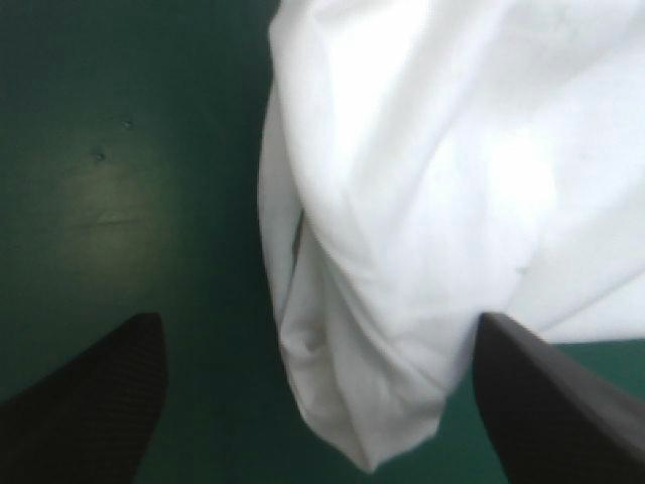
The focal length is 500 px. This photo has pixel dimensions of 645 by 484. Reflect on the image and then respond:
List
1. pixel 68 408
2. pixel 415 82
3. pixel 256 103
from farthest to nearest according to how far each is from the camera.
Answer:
pixel 256 103 > pixel 415 82 > pixel 68 408

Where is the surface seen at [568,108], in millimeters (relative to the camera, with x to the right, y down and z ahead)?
(67, -29, 135)

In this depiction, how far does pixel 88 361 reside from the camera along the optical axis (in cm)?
9.2

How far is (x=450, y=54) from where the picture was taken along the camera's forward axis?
4.29 inches

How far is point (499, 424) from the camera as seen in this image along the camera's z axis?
106 millimetres

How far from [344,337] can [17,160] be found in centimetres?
11.1

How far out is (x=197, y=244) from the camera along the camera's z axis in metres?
0.155

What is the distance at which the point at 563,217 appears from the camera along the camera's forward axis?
0.464 ft

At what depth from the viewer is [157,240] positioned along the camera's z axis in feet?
0.509

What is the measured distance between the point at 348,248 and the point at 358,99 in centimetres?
3.2

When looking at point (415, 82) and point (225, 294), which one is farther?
point (225, 294)

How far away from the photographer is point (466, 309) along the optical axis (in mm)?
119

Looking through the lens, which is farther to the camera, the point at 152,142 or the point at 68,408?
the point at 152,142

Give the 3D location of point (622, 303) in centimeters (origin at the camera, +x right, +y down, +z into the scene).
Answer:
(9.0, 2.5, 15.0)

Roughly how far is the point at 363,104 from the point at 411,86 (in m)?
0.012

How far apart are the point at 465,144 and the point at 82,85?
110 mm

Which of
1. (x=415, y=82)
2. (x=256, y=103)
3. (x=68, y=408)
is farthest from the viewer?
(x=256, y=103)

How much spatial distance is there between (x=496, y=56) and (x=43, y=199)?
0.438 feet

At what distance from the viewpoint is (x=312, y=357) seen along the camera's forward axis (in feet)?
0.470

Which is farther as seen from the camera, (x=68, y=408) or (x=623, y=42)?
(x=623, y=42)

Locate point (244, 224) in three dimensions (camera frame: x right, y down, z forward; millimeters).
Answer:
(-23, 2, 154)

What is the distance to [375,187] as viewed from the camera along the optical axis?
0.107 m

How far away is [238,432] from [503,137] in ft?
0.406
